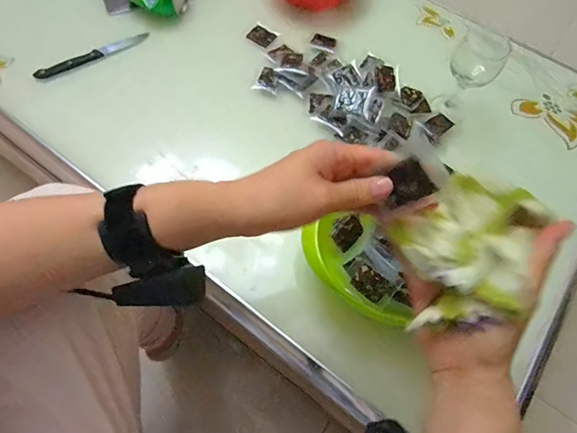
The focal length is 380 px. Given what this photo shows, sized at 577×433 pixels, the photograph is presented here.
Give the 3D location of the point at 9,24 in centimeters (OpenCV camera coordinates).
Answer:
(-53.9, -37.1, 73.5)

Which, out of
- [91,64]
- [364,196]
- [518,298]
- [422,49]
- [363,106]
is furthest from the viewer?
[422,49]

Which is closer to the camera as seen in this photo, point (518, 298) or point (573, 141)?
point (518, 298)

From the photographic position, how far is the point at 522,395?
1.473 feet

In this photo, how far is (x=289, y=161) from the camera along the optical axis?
27.6 centimetres

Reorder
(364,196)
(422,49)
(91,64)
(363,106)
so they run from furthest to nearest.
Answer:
(422,49) > (91,64) > (363,106) > (364,196)

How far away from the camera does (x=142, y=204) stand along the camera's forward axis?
0.270 meters

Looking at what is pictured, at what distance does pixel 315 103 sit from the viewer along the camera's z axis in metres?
0.602

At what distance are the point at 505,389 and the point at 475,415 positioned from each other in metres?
0.028

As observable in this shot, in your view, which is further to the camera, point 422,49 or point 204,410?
point 204,410

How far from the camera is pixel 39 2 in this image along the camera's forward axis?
74.2 centimetres

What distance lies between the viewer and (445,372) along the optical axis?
28.5cm

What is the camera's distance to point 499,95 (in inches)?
25.34

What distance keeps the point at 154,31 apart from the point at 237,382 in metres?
0.746

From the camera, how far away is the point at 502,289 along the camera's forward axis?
0.248 meters

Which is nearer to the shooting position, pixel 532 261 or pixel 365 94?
pixel 532 261

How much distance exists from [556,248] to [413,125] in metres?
0.371

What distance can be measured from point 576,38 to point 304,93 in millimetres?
1695

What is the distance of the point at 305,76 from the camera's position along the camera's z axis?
0.602 meters

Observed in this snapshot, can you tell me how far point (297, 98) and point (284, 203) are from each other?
0.387 meters

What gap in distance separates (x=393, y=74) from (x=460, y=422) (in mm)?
497

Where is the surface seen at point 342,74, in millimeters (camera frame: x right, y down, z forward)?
(86, -227, 611)

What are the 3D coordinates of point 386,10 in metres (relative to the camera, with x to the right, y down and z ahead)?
(0.192, -0.400, 0.742)
